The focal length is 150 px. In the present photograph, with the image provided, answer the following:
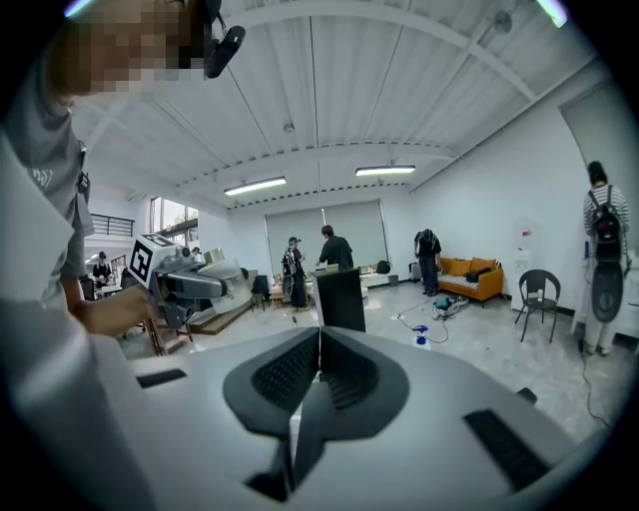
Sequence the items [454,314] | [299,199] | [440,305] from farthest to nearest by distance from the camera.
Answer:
[299,199] → [440,305] → [454,314]

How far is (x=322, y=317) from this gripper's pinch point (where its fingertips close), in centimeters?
110.5

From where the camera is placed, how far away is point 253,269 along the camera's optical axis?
4130mm

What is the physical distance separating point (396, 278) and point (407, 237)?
1254 millimetres

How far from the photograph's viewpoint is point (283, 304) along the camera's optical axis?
3.700 meters

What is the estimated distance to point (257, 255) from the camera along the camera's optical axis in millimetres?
4180

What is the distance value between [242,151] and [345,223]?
3.076 metres

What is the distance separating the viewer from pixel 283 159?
2110mm

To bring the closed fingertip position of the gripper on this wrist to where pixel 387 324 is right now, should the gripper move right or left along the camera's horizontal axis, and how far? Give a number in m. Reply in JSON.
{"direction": "right", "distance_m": 1.008}

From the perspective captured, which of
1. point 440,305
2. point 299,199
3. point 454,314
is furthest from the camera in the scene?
point 299,199

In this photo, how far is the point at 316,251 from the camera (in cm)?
423.3

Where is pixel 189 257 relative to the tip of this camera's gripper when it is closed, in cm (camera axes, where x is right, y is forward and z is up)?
(-23.0, 11.7, 4.8)

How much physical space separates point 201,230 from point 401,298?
5.964m

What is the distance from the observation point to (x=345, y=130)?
1.725m

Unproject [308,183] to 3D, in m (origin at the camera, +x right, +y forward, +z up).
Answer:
(-0.282, 3.336, 1.691)

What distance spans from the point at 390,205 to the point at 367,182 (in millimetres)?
973

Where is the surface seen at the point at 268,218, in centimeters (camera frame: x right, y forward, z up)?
(-152.6, 424.3, 109.4)

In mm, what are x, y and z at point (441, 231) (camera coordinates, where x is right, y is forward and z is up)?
(2905, 3021, 580)

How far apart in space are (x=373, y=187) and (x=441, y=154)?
6.873ft

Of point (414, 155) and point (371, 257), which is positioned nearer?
point (414, 155)

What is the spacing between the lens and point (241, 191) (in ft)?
7.758

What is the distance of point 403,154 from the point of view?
2080 mm

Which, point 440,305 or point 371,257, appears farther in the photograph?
point 371,257

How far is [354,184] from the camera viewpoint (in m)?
3.713

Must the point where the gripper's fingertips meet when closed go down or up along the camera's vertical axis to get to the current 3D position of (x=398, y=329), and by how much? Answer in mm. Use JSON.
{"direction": "down", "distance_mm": 974}

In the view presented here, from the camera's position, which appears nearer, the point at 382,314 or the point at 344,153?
the point at 344,153

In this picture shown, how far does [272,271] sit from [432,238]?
403.0 cm
